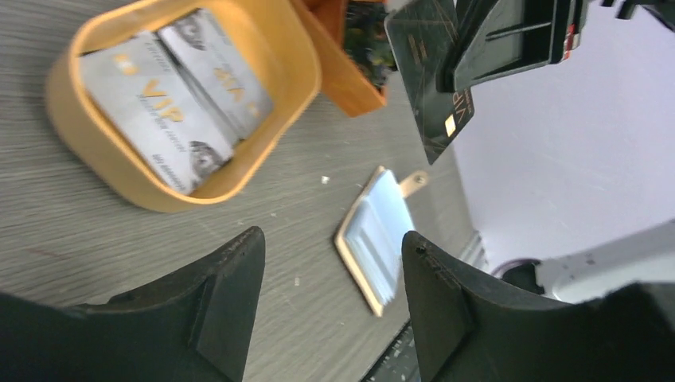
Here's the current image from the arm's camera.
The camera is separated from point 506,333 by 55 mm.
The Euclidean distance from point 124,40 to point 485,98 measures 700 mm.
Point 34,243 lies at a distance from point 242,95 of about 156 mm.
For point 553,221 versus point 144,223, closer to the camera is point 144,223.
The camera is separated from point 242,95 by 256 mm.
Of point 124,40 and point 485,98, the one nearer the lens is point 124,40.
From the lens, point 34,243 is about 149 mm away.
